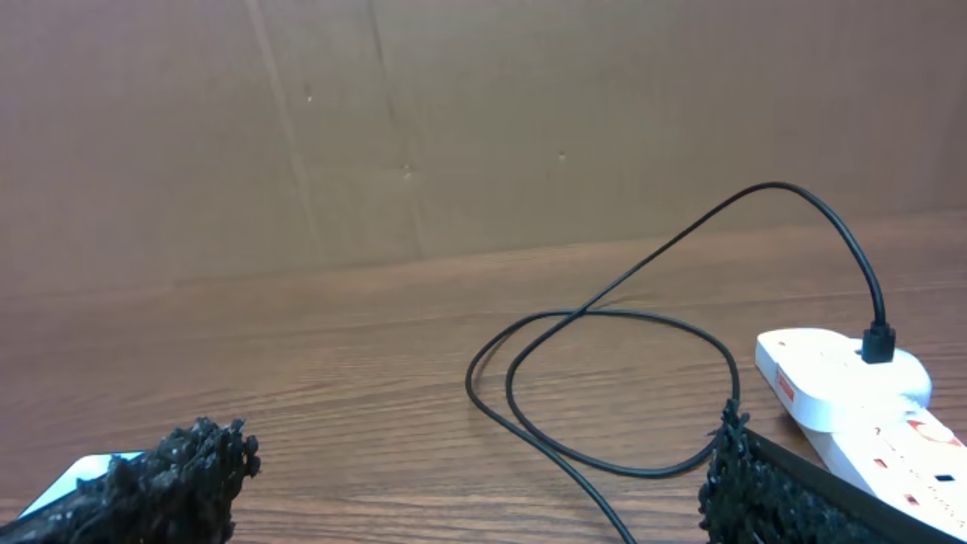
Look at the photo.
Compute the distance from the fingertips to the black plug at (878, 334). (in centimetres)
27.7
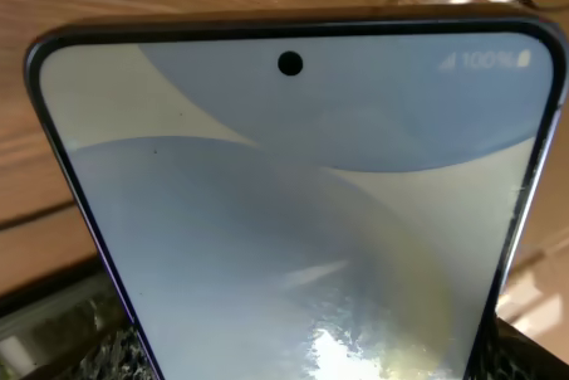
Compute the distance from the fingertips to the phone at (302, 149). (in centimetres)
5.0
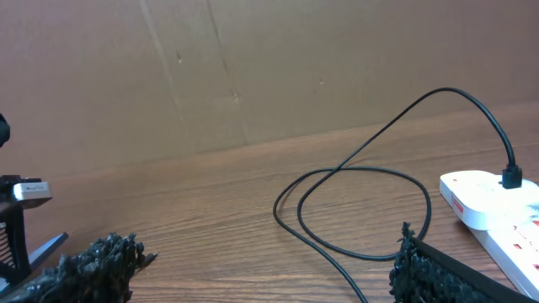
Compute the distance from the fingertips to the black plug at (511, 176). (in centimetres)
28.1
